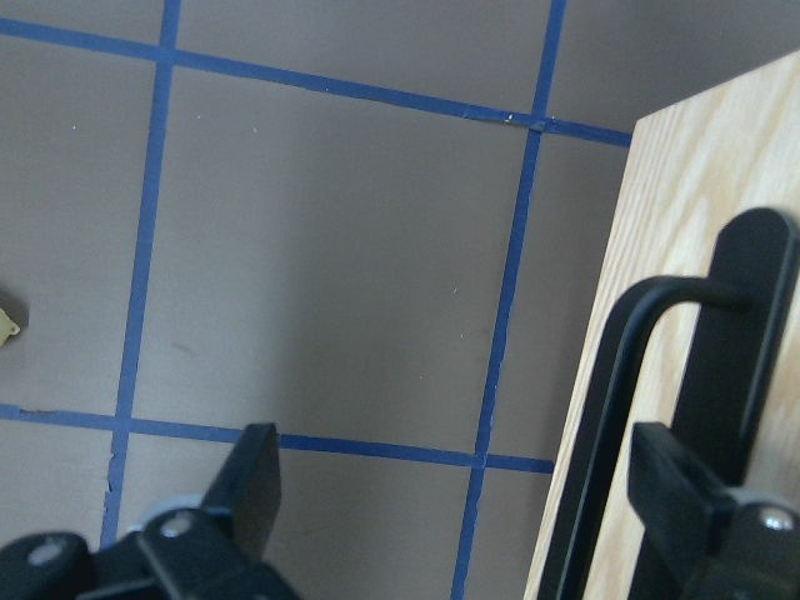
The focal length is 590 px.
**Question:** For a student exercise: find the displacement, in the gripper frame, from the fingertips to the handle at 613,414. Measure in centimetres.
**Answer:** 3.8 centimeters right; 1.4 centimeters up; 1.6 centimeters back

